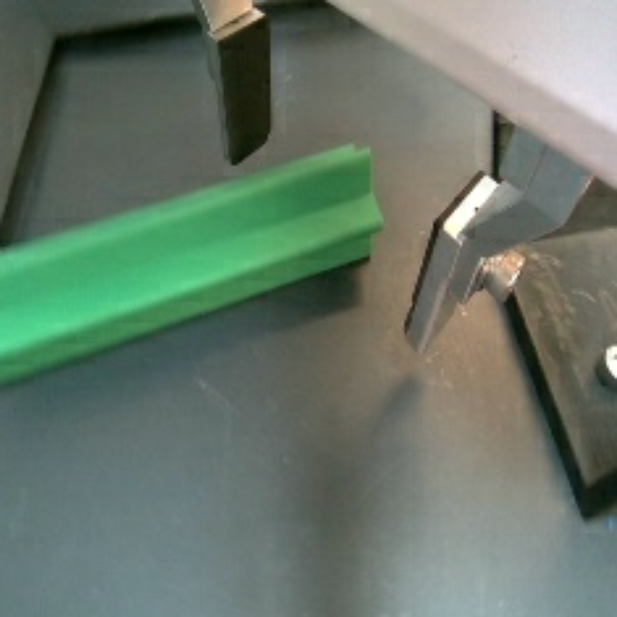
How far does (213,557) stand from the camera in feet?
0.409

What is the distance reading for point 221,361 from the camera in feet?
0.499

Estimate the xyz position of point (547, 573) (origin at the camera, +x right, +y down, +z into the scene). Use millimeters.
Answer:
(70, 59, 122)

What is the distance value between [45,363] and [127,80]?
5.28 inches

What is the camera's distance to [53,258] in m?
0.133

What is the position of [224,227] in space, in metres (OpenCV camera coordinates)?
(-0.030, -0.022, 0.145)

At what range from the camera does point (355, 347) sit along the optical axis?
154 millimetres

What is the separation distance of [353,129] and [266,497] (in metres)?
0.138

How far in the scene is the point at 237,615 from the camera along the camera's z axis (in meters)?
0.118

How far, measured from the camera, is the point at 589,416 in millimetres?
134

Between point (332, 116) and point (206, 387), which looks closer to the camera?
point (206, 387)

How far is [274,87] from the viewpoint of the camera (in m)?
0.219

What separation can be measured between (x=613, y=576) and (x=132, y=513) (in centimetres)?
14.6

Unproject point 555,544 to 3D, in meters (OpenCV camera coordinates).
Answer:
(0.075, 0.054, 0.125)

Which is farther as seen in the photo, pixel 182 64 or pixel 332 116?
pixel 182 64

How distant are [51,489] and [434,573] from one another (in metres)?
0.124

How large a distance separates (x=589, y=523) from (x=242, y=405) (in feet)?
0.372

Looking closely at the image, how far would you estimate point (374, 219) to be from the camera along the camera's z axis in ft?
0.493

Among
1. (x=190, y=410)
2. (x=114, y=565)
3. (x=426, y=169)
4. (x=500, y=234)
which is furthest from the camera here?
(x=426, y=169)

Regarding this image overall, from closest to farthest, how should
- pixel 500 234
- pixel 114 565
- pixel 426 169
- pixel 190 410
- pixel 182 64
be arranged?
pixel 500 234
pixel 114 565
pixel 190 410
pixel 426 169
pixel 182 64

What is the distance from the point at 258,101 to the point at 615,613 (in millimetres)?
167

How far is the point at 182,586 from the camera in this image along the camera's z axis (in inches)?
4.78

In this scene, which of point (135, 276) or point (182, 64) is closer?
point (135, 276)
